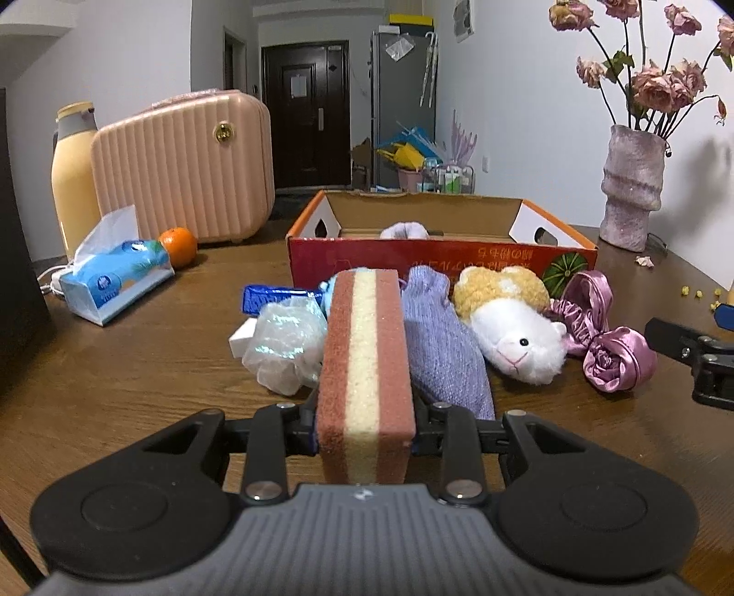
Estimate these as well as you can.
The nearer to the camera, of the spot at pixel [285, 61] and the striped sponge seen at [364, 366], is the striped sponge seen at [364, 366].
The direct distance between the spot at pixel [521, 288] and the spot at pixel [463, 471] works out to 9.4 inches.
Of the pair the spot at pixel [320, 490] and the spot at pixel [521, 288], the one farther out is the spot at pixel [521, 288].
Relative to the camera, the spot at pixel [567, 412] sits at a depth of 8.4 inches.
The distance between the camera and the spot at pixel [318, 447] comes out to 4.0 inches.
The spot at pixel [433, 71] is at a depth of 96.8 inches.
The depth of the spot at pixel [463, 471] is 2.6 inches.
